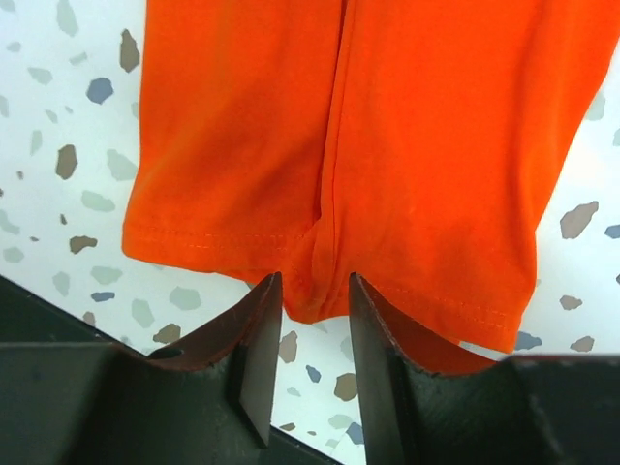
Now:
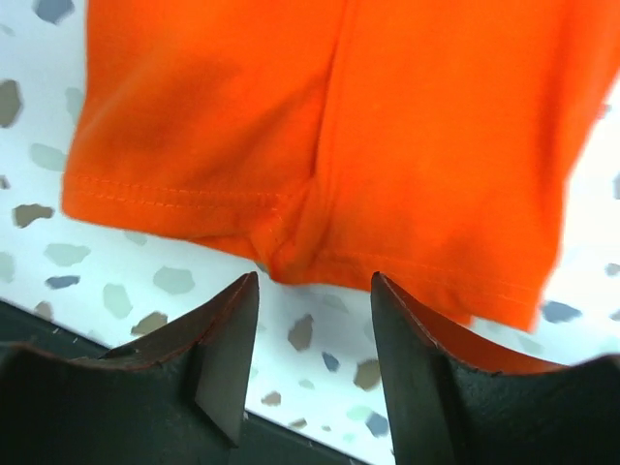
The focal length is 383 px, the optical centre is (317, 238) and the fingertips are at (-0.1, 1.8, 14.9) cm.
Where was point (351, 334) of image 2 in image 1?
[330, 351]
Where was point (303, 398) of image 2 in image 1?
[291, 405]
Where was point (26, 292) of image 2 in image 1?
[77, 303]
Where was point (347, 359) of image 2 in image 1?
[328, 372]
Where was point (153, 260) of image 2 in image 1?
[170, 281]
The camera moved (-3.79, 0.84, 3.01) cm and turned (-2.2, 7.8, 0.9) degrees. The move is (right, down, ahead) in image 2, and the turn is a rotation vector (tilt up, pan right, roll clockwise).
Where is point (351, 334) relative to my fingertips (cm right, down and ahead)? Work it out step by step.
In image 1: (330, 351)
Lens distortion: small
Without the rotation = (330, 351) rotated by (2.2, -7.8, -0.9) degrees = (280, 336)
Parallax in x = 280 - 351 = -71 px
Pixels from centre = 280 - 317 = -37 px
Depth = (focal length * move right - pixels from centre * move ahead) / parallax = (383 * (-3.79) - (-37) * 3.01) / (-71) = (-1451.57 - (-111.37)) / (-71) = -1340.2 / (-71) = 18.9 cm
Right of the camera = (x - centre x) * depth / focal length = (351 - 317) * 18.9 / 383 = 1.7 cm
Down from the camera = (y - centre y) * depth / focal length = (334 - 238) * 18.9 / 383 = 4.7 cm
From the fingertips = (right, down, depth) - fingertips = (1.7, 4.7, 18.9) - (-0.1, 1.8, 14.9) = (1.8, 2.9, 4.0) cm
If I closed now, would that point be between the fingertips? no
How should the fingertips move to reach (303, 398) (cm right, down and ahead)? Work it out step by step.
In image 1: (291, 405)
Lens distortion: small
Without the rotation = (291, 405) rotated by (2.2, -7.8, -0.9) degrees = (241, 391)
Parallax in x = 241 - 303 = -62 px
Pixels from centre = 241 - 317 = -76 px
Depth = (focal length * move right - pixels from centre * move ahead) / parallax = (383 * (-3.79) - (-76) * 3.01) / (-62) = (-1451.57 - (-228.76)) / (-62) = -1222.81 / (-62) = 19.7 cm
Right of the camera = (x - centre x) * depth / focal length = (303 - 317) * 19.7 / 383 = -0.7 cm
Down from the camera = (y - centre y) * depth / focal length = (398 - 238) * 19.7 / 383 = 8.2 cm
From the fingertips = (right, down, depth) - fingertips = (-0.7, 8.2, 19.7) - (-0.1, 1.8, 14.9) = (-0.6, 6.4, 4.8) cm
If I closed now, would that point be between the fingertips? no
